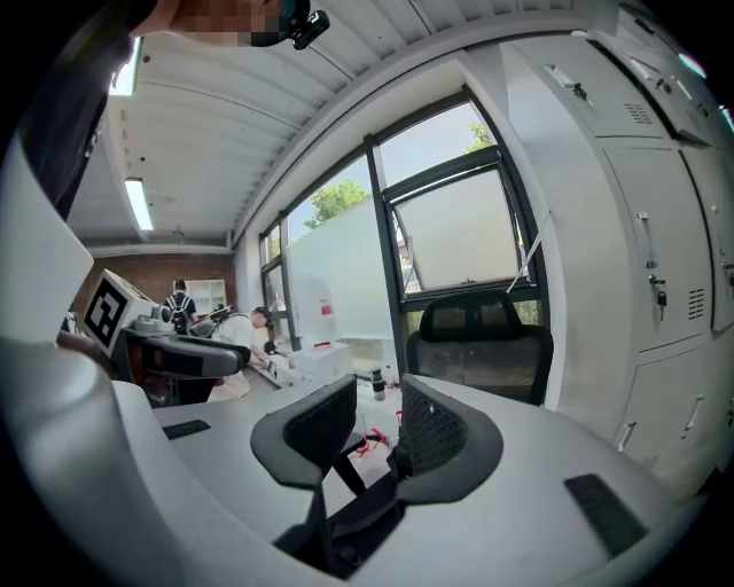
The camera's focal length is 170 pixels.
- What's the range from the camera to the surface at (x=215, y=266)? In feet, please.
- 9.4 ft
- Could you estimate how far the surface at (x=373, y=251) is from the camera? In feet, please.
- 4.5 ft
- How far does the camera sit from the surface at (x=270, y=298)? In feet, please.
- 9.1 ft
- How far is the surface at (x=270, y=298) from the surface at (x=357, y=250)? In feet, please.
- 7.1 ft
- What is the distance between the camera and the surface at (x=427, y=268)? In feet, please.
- 4.1 ft
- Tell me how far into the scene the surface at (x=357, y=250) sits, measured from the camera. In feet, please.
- 4.8 ft
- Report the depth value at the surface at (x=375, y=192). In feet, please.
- 4.1 ft
